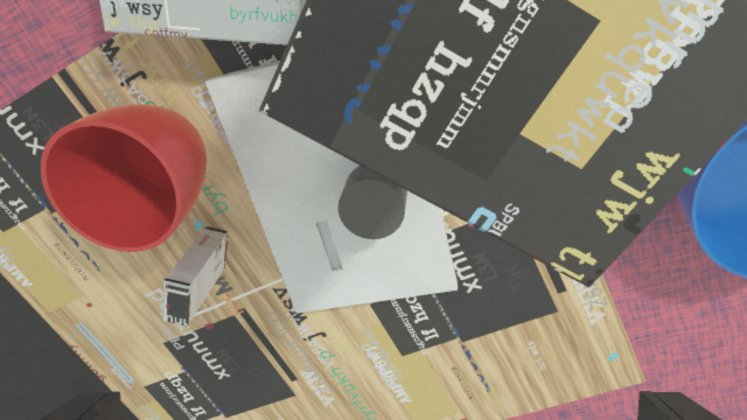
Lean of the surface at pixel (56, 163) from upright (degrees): 1
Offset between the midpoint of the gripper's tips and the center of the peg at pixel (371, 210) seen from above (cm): 3.2
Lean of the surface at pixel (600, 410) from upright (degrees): 90
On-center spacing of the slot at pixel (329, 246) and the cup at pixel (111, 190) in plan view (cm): 10.0
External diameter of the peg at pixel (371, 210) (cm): 3.2
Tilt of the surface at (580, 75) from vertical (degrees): 90
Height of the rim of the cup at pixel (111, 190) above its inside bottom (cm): 4.8
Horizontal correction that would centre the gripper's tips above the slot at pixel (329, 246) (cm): 7.4
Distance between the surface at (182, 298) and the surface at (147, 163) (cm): 7.7
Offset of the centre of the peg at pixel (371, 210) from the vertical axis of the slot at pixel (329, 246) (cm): 4.2
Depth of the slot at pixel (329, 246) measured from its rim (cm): 0.4
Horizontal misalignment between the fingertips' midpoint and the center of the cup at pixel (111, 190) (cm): 13.1
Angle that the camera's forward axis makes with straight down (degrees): 28
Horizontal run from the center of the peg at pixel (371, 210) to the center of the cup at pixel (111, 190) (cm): 11.3
